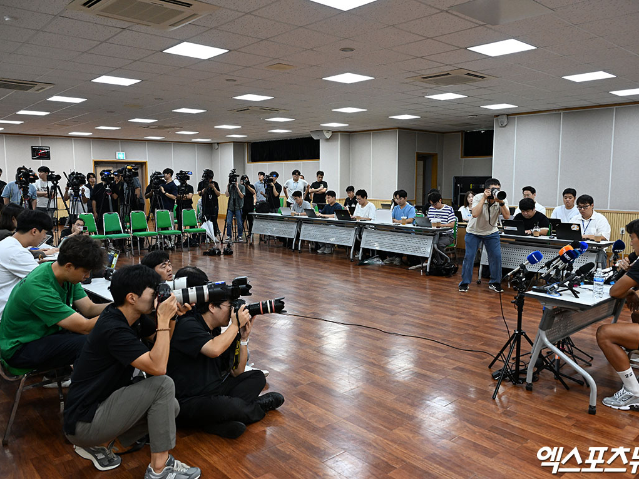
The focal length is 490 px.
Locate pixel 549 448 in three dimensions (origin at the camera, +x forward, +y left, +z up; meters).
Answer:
(2.59, -1.24, -1.13)

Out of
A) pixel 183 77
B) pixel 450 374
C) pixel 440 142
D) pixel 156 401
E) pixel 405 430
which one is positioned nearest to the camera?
pixel 156 401

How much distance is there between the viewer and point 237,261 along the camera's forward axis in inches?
346

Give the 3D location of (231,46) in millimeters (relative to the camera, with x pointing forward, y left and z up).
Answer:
(5384, 968, 2126)

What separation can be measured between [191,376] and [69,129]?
13250 millimetres

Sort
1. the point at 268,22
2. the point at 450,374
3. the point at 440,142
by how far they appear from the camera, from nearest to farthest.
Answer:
the point at 450,374
the point at 268,22
the point at 440,142

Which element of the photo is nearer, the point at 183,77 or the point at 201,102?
the point at 183,77

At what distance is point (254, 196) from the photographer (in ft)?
39.0

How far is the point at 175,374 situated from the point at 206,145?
17428 mm

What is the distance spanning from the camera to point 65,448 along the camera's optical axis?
2667 mm

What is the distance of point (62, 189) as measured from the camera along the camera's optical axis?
15.8 metres

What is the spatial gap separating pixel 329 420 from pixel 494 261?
4043 millimetres

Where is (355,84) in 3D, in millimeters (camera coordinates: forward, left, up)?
(7490, -564, 2401)

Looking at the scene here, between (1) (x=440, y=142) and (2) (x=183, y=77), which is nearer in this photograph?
(2) (x=183, y=77)

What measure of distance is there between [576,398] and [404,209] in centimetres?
543

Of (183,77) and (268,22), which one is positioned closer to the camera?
(268,22)

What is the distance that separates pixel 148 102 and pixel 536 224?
23.6 ft

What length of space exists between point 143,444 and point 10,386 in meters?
1.49

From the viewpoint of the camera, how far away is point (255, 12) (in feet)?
14.1

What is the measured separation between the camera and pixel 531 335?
446 cm

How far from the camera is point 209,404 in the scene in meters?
2.73

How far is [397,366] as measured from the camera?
3801mm

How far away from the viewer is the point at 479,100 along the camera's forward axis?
29.2 ft
